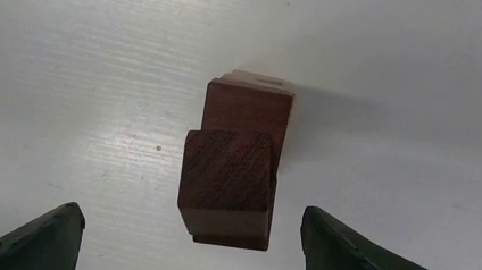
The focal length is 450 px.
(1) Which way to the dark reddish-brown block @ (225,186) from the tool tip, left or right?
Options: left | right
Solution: right
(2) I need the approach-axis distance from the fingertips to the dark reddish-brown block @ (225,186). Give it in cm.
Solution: 0.8 centimetres
